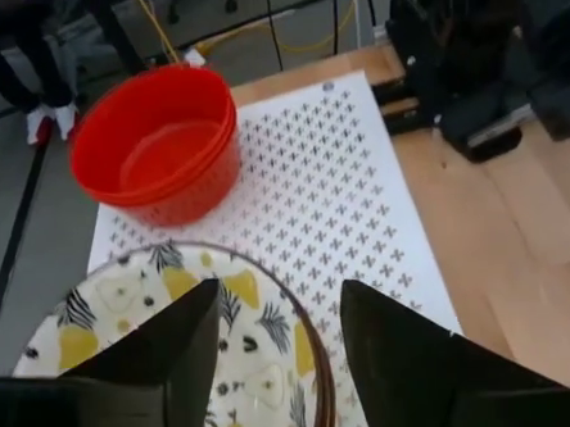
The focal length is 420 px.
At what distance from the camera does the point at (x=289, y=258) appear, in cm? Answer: 25.6
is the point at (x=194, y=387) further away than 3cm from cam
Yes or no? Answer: yes
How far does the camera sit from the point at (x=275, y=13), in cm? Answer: 241.4
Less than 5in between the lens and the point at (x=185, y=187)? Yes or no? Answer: no
